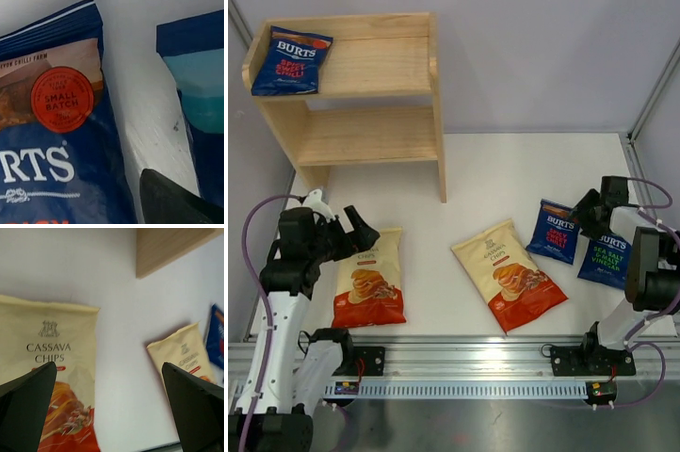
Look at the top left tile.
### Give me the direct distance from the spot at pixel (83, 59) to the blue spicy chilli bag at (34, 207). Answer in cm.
8.3

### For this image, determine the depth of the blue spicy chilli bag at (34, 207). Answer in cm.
18.0

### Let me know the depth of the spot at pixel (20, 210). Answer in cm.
18.2

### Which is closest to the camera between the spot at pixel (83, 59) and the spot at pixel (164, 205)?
spot at pixel (164, 205)

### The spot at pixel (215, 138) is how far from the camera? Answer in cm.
13.9

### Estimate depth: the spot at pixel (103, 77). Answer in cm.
16.1

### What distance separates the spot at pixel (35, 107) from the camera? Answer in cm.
16.4

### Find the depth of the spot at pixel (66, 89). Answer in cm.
16.0

